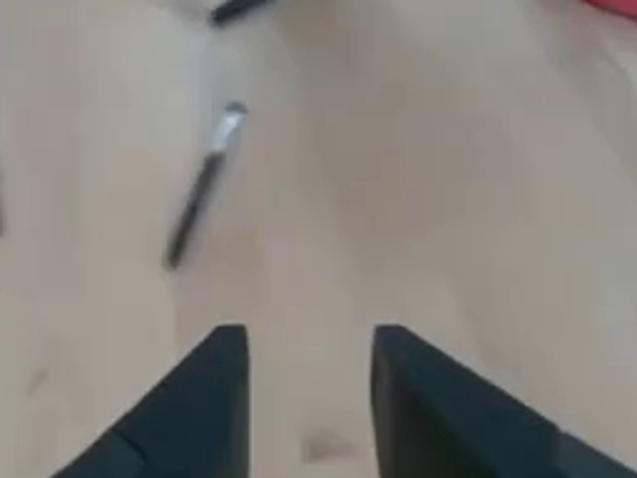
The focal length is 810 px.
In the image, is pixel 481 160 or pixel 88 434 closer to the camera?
pixel 88 434

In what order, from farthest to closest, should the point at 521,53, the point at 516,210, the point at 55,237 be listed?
1. the point at 521,53
2. the point at 516,210
3. the point at 55,237

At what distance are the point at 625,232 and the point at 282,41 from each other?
0.808ft

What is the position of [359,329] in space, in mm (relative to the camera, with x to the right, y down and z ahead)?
(19, 44, 393)

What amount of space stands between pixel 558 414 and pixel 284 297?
138mm

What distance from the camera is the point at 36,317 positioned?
36.3 centimetres

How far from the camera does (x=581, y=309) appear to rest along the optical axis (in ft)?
1.402

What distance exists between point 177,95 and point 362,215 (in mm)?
138

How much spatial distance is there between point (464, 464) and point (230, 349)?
3.2 cm

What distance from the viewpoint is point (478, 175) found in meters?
0.484

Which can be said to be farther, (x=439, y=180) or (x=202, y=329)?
(x=439, y=180)

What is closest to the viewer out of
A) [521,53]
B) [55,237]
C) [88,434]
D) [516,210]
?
[88,434]

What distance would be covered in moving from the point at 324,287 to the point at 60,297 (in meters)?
0.129

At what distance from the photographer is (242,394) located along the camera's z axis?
0.087 metres

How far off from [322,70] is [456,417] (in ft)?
1.521

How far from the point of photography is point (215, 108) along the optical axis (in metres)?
0.483

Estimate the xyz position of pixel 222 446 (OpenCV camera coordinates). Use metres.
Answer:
(-0.008, 0.018, 0.070)

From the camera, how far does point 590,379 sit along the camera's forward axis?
15.70 inches

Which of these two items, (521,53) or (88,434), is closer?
(88,434)

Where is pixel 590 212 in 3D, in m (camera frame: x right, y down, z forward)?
(0.155, -0.015, 0.480)

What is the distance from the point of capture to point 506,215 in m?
0.465

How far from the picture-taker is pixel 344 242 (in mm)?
430

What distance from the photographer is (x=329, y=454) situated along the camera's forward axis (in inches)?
13.60
